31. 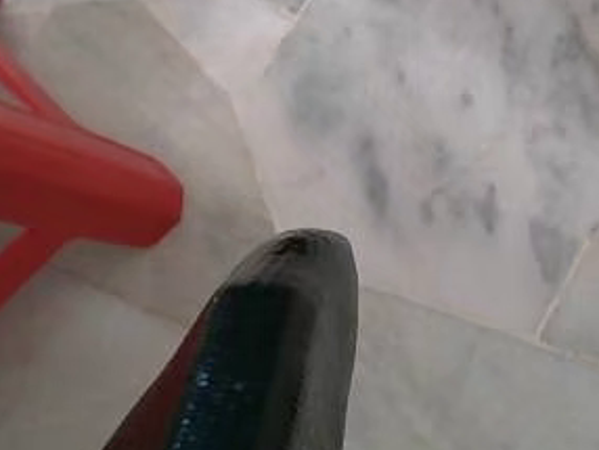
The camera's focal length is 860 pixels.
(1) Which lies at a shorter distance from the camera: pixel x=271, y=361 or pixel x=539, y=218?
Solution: pixel x=271, y=361
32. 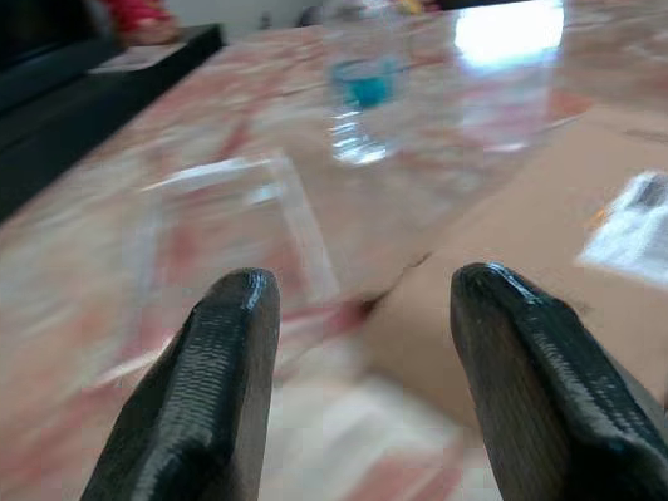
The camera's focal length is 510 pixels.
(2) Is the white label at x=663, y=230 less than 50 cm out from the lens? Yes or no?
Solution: yes
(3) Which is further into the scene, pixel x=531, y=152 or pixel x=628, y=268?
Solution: pixel x=531, y=152
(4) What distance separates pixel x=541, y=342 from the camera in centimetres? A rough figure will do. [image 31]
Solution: 66 cm
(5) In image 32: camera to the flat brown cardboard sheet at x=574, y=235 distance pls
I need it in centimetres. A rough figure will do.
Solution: 25 cm
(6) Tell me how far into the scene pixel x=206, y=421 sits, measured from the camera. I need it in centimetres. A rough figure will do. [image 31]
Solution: 6 cm
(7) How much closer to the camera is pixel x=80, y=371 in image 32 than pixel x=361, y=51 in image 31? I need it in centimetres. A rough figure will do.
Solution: 50 cm
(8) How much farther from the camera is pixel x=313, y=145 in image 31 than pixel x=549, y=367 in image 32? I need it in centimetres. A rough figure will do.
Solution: 67 cm
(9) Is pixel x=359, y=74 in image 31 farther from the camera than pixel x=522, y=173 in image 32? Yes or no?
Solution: yes
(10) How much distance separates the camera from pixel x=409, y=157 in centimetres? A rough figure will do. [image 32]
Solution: 38 cm
